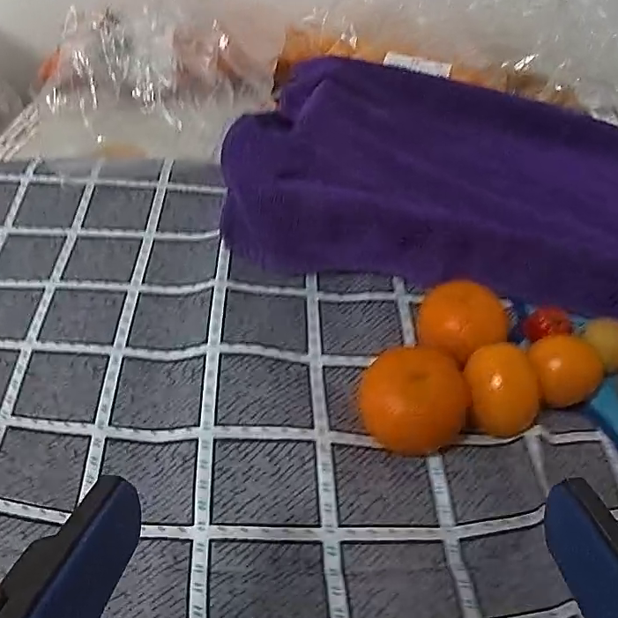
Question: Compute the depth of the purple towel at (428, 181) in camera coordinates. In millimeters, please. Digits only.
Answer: 316

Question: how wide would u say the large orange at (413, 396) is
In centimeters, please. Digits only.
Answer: 4.1

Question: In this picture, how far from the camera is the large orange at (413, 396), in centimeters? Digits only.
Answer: 18.6

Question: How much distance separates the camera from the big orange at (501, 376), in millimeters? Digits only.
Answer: 197

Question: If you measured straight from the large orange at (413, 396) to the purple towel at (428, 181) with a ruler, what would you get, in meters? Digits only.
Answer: 0.175

